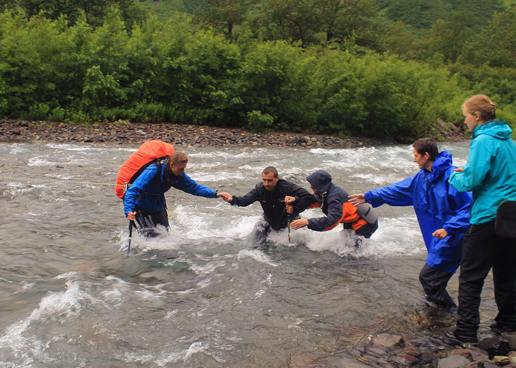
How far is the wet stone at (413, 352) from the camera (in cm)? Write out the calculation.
Edges: (403, 348), (421, 354)
Physical span ≈ 18.3 cm
Span in the image = √((421 - 403)² + (354 - 348)²) = 19 px
Focal length ≈ 470 px
Depth = focal length × physical span / span in the image = 470 × 18.3 / 19 = 452.7 cm
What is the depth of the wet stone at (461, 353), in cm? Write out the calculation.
Edges: (450, 353), (473, 360)
Physical span ≈ 22.4 cm
Span in the image = √((473 - 450)² + (360 - 353)²) = 24 px
Depth = focal length × physical span / span in the image = 470 × 22.4 / 24 = 438.7 cm
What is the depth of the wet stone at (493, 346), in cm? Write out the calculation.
Edges: (477, 346), (509, 344)
Physical span ≈ 29.7 cm
Span in the image = √((509 - 477)² + (346 - 344)²) = 32 px
Depth = focal length × physical span / span in the image = 470 × 29.7 / 32 = 436.2 cm
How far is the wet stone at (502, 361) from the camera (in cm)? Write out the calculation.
Edges: (491, 360), (510, 360)
Physical span ≈ 16.7 cm
Span in the image = 510 - 491 = 19 px
Depth = focal length × physical span / span in the image = 470 × 16.7 / 19 = 413.1 cm
